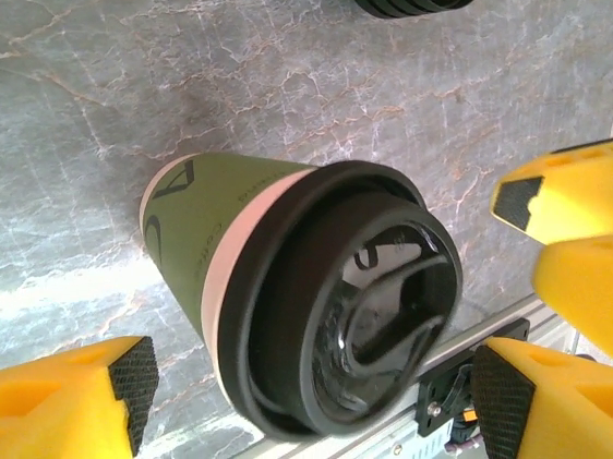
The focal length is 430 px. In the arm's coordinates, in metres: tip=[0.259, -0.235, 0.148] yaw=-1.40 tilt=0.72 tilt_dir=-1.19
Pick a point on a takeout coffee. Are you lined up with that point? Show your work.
Takeout coffee: at (315, 276)
Spot straight below the gripper: (283, 333)
Error right in the picture ≈ 0.010 m
Error up in the picture ≈ 0.011 m
Picture right, in the arm's axes = (cos(yaw), sin(yaw)) = (cos(-1.40), sin(-1.40)) = (0.170, -0.985)
Picture up, in the arm's axes = (-sin(yaw), cos(yaw)) = (0.985, 0.170)
Move = error right × picture right + error up × picture up = 0.010 × (0.170, -0.985) + 0.011 × (0.985, 0.170) = (0.013, -0.008) m
Target = tip + move = (0.259, -0.235) + (0.013, -0.008) = (0.272, -0.243) m
Distance to move = √(0.013² + (-0.008)²) = 0.015 m
Lined up (within 0.02 m)? 0.015 < 0.02, so yes
